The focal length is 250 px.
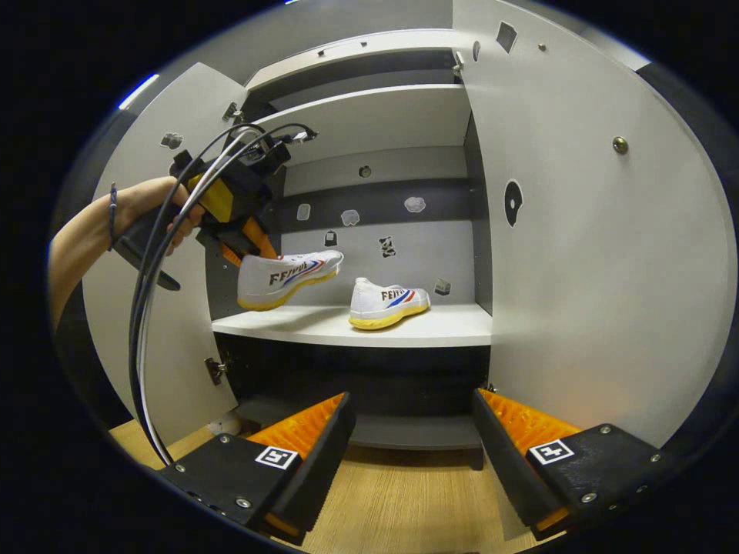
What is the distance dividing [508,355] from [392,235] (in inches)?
17.70

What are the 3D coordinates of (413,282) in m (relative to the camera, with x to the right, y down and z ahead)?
(0.108, 0.016, 0.595)

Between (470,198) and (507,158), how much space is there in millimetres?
371

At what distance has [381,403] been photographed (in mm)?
424

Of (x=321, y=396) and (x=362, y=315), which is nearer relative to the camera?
(x=362, y=315)

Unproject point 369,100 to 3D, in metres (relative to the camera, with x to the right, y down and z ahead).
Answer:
(-0.021, -0.386, 0.355)

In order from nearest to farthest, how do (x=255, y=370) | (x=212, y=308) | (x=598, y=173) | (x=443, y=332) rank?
1. (x=598, y=173)
2. (x=443, y=332)
3. (x=212, y=308)
4. (x=255, y=370)

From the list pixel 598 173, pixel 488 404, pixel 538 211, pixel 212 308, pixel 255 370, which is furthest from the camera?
pixel 255 370

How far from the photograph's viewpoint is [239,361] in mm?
460

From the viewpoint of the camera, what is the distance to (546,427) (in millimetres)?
71

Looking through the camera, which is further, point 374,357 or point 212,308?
point 374,357

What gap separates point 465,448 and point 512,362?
22.1 centimetres

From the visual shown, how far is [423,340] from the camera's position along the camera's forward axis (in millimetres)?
297

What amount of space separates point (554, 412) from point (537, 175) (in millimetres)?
187

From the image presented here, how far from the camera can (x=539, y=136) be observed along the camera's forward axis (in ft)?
0.347

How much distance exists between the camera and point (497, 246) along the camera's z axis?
243 millimetres

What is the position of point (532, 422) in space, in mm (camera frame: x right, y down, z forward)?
(77, 83, 81)

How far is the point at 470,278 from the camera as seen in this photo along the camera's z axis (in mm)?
560

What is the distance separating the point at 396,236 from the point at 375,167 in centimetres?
22.3

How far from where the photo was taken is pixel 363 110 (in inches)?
15.38

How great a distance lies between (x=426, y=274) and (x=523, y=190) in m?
0.439

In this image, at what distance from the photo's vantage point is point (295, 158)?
23.84 inches

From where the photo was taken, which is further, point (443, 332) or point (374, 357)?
point (374, 357)
